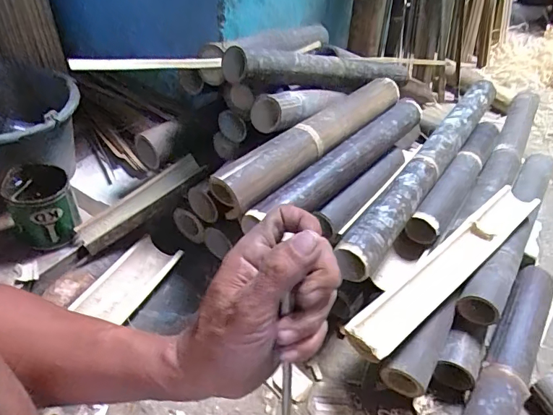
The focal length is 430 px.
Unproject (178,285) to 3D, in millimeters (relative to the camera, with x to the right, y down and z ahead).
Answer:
(-176, 140, 788)

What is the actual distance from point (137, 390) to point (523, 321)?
2.083ft

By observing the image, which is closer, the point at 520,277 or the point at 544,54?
the point at 520,277

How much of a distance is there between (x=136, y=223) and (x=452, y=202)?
56.5cm

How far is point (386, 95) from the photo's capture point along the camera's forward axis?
0.859 metres

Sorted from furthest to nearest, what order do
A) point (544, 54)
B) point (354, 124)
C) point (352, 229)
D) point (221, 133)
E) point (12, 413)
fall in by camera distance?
point (544, 54) → point (221, 133) → point (354, 124) → point (352, 229) → point (12, 413)

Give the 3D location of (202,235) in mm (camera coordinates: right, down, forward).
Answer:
(-142, 53, 835)

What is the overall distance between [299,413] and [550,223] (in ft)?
2.308

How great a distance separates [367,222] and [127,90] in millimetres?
617

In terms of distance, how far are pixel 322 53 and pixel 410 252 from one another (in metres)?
0.440

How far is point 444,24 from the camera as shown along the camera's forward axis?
176.6 centimetres

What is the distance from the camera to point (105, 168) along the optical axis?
2.996 feet

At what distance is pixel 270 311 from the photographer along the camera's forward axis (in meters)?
0.264

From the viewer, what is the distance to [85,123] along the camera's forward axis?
989mm

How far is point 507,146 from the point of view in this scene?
3.165ft

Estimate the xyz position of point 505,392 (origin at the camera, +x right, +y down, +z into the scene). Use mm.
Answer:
(319, 256, 593)

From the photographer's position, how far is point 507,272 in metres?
0.690

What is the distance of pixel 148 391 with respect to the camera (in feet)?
0.988

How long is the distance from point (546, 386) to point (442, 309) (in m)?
0.187

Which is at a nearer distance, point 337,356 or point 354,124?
point 337,356

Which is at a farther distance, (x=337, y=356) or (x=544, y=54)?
(x=544, y=54)

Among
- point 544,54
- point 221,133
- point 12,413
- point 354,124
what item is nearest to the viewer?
point 12,413

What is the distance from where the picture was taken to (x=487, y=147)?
0.918 m
